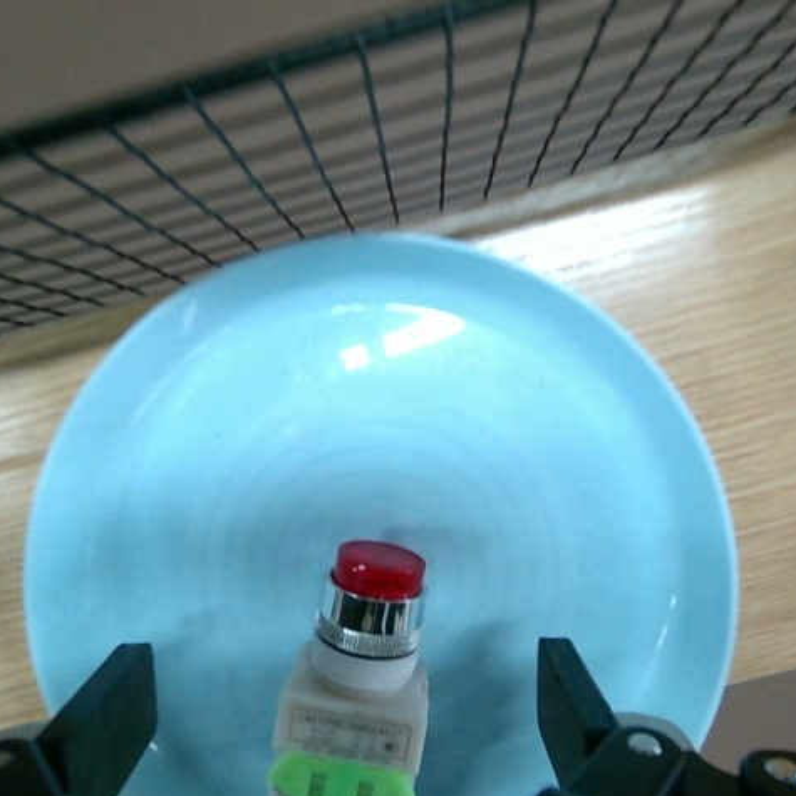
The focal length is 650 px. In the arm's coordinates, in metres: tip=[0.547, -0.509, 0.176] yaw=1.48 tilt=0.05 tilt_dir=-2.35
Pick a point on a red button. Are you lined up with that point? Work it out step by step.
Red button: at (377, 572)
Spot straight below the gripper: (349, 655)
Gap right in the picture ≈ 0.007 m
Gap up in the picture ≈ 0.020 m
Picture right, in the arm's axes = (cos(yaw), sin(yaw)) = (cos(1.48), sin(1.48)) = (0.091, 0.996)
Picture up, in the arm's axes = (-sin(yaw), cos(yaw)) = (-0.996, 0.091)
Move = gap right × picture right + gap up × picture up = 0.007 × (0.091, 0.996) + 0.020 × (-0.996, 0.091) = (-0.019, 0.009) m
New position = tip + move = (0.547, -0.509) + (-0.019, 0.009) = (0.528, -0.500) m
Distance to move = √((-0.019)² + 0.009²) = 0.021 m
Lined up (within 0.02 m)? 0.021 ≥ 0.02, so no
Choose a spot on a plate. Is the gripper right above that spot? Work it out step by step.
Plate: at (520, 436)
Spot straight below the gripper: (349, 655)
Gap right in the picture ≈ 0.048 m
Gap up in the picture ≈ 0.052 m
Picture right, in the arm's axes = (cos(yaw), sin(yaw)) = (cos(1.48), sin(1.48)) = (0.091, 0.996)
Picture up, in the arm's axes = (-sin(yaw), cos(yaw)) = (-0.996, 0.091)
Move = gap right × picture right + gap up × picture up = 0.048 × (0.091, 0.996) + 0.052 × (-0.996, 0.091) = (-0.047, 0.053) m
New position = tip + move = (0.547, -0.509) + (-0.047, 0.053) = (0.500, -0.456) m
Distance to move = √((-0.047)² + 0.053²) = 0.071 m
Lined up (within 0.02 m)? 0.071 ≥ 0.02, so no
